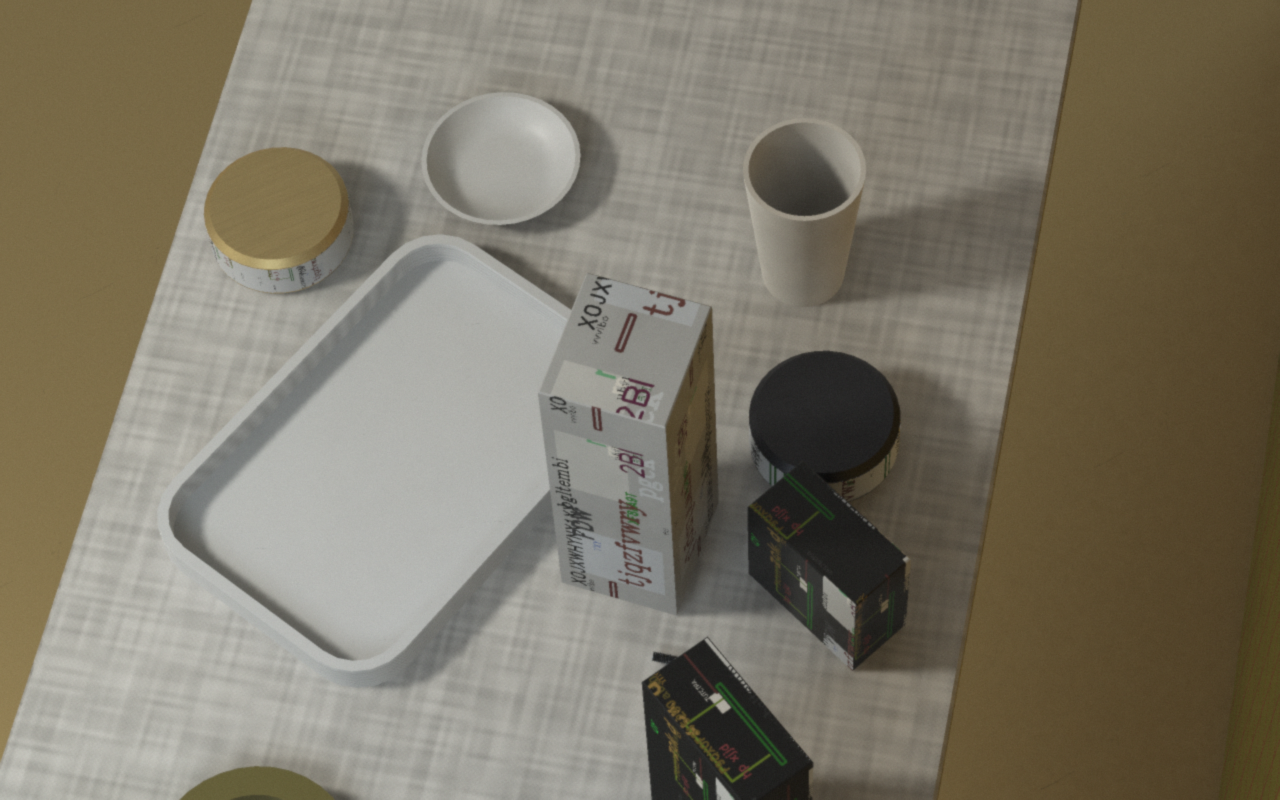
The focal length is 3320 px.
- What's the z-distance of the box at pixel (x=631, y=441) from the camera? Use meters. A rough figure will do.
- 1.7 m
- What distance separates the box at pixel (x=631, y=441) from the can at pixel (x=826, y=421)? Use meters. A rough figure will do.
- 0.2 m
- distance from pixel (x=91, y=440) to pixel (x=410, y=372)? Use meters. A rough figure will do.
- 0.9 m
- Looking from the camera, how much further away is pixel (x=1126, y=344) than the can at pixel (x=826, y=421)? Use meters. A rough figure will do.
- 0.9 m
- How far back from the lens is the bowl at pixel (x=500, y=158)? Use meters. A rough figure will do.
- 2.0 m
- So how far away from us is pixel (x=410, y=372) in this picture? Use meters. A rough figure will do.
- 1.9 m
